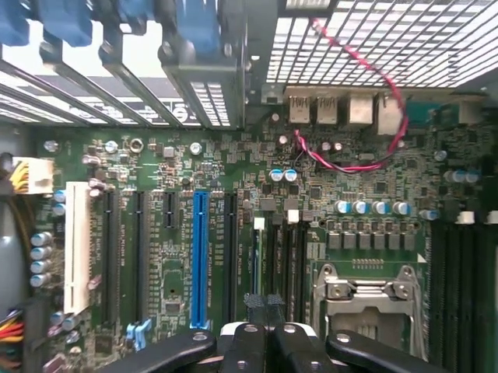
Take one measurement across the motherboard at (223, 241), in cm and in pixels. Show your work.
Real size ≈ 27.6 cm
Edges: (36, 247), (434, 236)
Size in the image = sqrt((434 - 36)^2 + (247 - 236)^2) = 398 px
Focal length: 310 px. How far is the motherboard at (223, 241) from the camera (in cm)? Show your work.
Depth = focal length * real size / size in the image = 310 * 27.6 / 398 = 21.5 cm
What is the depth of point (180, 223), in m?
0.21
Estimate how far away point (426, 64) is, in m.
0.14
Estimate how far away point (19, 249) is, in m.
0.21
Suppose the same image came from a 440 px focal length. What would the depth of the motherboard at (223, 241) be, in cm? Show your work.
Depth = focal length * real size / size in the image = 440 * 27.6 / 398 = 30.5 cm
